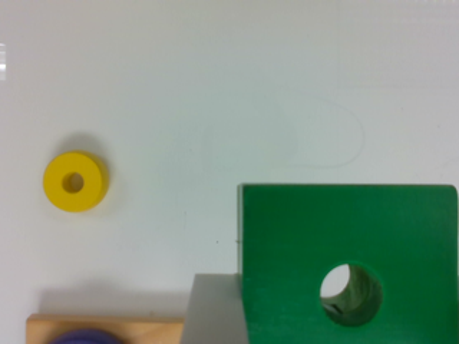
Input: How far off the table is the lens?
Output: 35.2 cm
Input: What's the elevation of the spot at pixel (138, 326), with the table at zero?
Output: 2.0 cm
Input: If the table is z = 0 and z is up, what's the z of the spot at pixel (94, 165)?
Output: 1.6 cm
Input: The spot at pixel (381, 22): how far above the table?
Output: 0.0 cm
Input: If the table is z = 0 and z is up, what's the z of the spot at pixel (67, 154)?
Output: 1.5 cm
